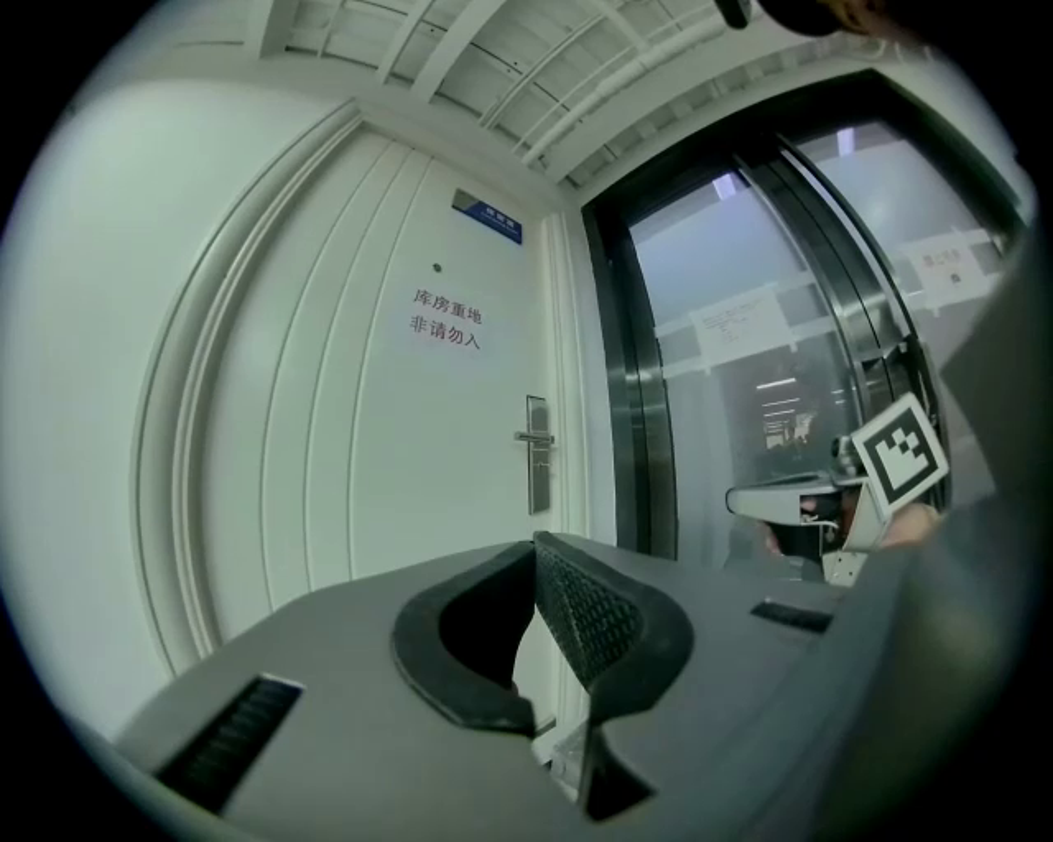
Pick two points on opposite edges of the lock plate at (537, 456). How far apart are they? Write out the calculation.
True size ≈ 33.2 cm
Edge pixels: (527, 397), (547, 510)
Size in pixels = √((547 − 527)² + (510 − 397)²) = 115 px
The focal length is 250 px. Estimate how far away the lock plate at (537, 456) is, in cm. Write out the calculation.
Depth = focal length × true size ÷ size in pixels = 250 × 33.2 ÷ 115 = 72.2 cm
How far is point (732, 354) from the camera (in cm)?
73.3
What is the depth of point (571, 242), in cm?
103.5
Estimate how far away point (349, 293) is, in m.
0.432
